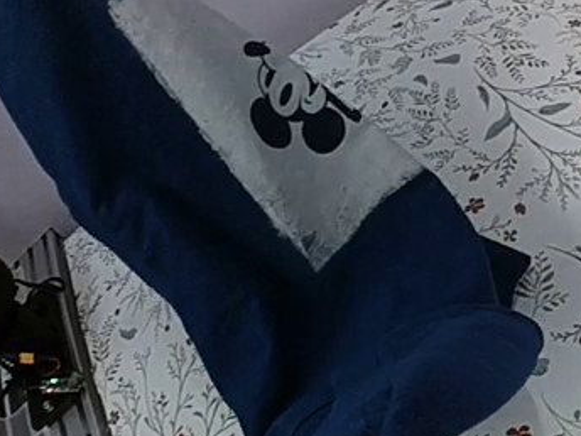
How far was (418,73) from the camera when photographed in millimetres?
595

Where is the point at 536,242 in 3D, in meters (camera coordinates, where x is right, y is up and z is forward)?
(0.183, -0.018, 0.403)

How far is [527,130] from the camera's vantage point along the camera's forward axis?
47.4 centimetres

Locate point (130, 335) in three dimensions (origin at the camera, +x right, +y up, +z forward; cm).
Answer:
(-16.3, -11.6, 56.1)

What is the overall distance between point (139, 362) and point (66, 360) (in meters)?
0.106

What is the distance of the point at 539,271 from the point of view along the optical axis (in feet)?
1.271

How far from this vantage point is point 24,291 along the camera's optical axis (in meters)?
0.704

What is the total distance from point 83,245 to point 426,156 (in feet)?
1.467

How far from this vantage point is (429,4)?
67.6 centimetres

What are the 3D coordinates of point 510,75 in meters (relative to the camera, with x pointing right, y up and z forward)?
(0.215, 0.143, 0.528)

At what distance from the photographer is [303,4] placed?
0.774 meters

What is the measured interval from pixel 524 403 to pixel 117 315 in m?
0.421

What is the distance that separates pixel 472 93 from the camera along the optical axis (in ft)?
1.759

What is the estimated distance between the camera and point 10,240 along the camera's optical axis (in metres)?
0.764

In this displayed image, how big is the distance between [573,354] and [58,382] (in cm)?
48.3

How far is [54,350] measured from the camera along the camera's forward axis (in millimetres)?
586
